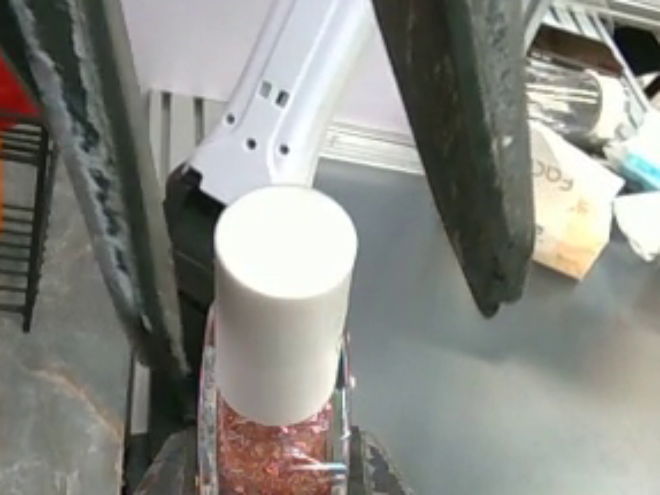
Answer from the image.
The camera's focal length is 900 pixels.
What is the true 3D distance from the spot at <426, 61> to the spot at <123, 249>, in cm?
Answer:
3.9 centimetres
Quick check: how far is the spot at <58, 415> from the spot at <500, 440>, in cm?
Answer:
31.0 centimetres
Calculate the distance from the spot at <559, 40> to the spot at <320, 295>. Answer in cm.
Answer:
109.0 centimetres
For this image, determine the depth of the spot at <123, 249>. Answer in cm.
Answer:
9.3 centimetres
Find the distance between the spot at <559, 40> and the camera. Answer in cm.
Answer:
112.1 centimetres
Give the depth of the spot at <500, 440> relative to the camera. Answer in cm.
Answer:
64.7 centimetres
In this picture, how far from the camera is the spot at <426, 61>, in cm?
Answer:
10.1 centimetres
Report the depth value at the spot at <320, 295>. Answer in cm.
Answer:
9.6 centimetres
